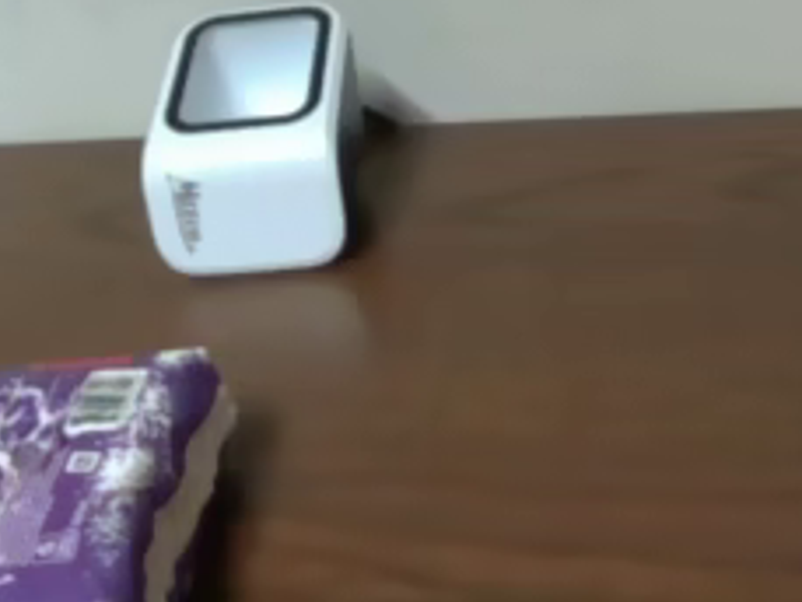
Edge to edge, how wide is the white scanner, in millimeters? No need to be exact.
Probably around 91 mm.

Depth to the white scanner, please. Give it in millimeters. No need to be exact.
489 mm, roughly.

